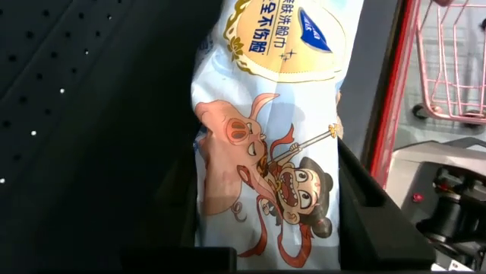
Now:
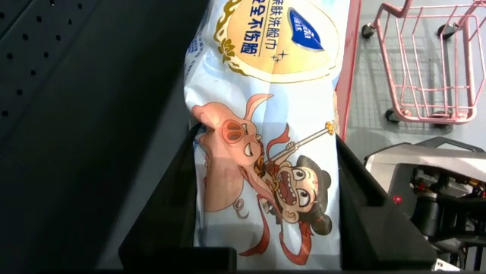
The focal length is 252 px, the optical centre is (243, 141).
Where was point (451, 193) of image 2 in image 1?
[475, 196]
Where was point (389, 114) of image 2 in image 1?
[417, 109]
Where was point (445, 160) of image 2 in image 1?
[473, 162]
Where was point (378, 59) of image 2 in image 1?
[412, 50]
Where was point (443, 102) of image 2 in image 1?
[478, 100]
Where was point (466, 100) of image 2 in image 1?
out of view
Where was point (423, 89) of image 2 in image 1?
[458, 85]
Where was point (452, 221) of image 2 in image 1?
[473, 224]
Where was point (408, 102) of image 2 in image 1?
[439, 98]
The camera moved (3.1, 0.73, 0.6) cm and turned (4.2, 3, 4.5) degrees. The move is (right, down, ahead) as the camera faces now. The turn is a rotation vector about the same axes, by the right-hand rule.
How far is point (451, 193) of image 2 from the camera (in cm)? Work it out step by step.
In image 1: (475, 196)
Lens distortion: small
With the camera's turn undone = (475, 196) rotated by (-4.2, -3, -4.5) degrees = (459, 195)
Disparity in x = 459 − 451 = 8 px, too small to triangulate
Estimated depth ≈ 76.7 cm
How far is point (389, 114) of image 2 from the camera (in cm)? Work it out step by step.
In image 1: (417, 109)
Lens distortion: small
With the camera's turn undone = (417, 109) rotated by (-4.2, -3, -4.5) degrees = (395, 116)
Disparity in x = 395 − 389 = 6 px, too small to triangulate
Estimated depth ≈ 110.7 cm
